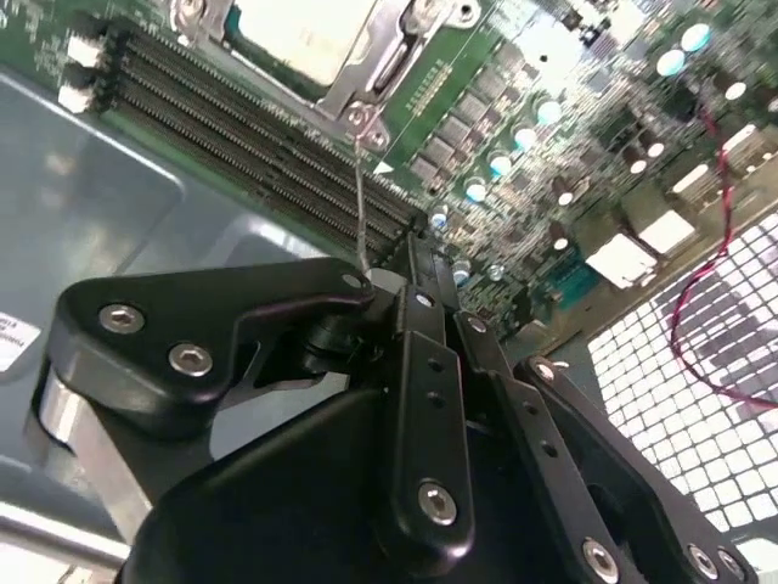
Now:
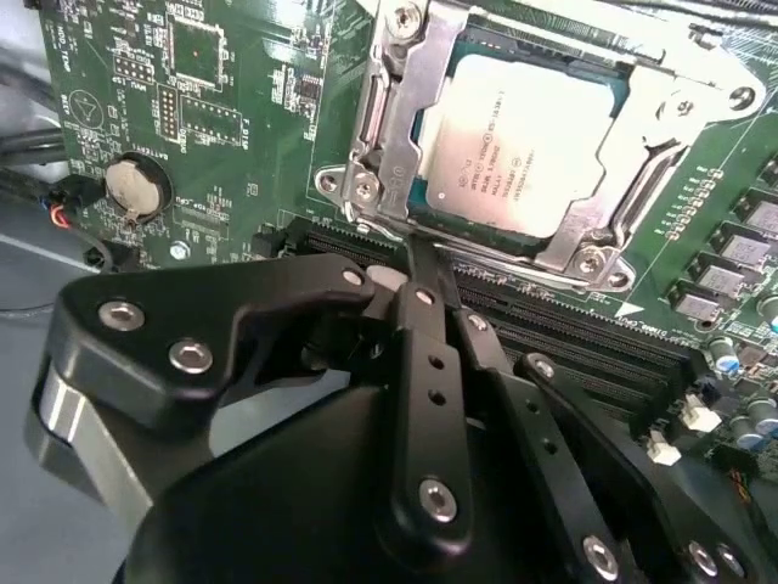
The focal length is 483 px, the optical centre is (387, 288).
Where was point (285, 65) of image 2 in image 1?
out of view
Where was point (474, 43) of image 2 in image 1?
out of view
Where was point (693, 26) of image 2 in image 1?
out of view
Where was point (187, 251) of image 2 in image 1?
[4, 20]
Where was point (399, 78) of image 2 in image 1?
out of view
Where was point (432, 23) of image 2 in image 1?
out of view
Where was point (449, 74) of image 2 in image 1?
out of view
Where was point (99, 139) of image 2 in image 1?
out of view
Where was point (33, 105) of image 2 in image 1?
out of view
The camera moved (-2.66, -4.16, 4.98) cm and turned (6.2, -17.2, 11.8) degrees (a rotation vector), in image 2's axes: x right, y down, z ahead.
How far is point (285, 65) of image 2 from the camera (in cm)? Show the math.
Same point in image 1: out of view, so can't triangulate
Depth ≈ 13.6 cm
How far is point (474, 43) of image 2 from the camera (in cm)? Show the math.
Same point in image 1: out of view, so can't triangulate
Depth ≈ 11.7 cm
